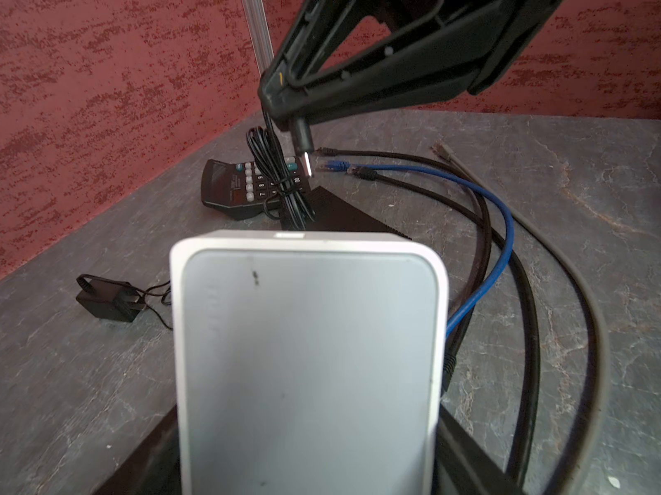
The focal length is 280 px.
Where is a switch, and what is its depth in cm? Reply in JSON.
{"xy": [309, 343], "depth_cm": 7.1}
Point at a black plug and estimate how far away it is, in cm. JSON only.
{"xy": [303, 143], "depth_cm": 11.2}
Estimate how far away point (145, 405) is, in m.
0.228
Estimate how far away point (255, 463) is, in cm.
7.6
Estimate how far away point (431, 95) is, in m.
0.109
